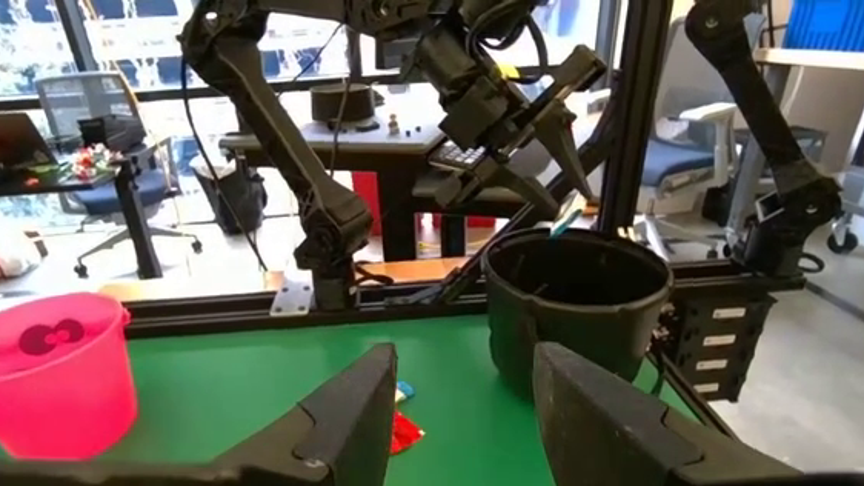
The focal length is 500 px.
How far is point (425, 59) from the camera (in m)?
0.46
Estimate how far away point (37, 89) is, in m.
2.74
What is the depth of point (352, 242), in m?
0.61
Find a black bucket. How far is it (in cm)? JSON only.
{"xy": [580, 283], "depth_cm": 56.6}
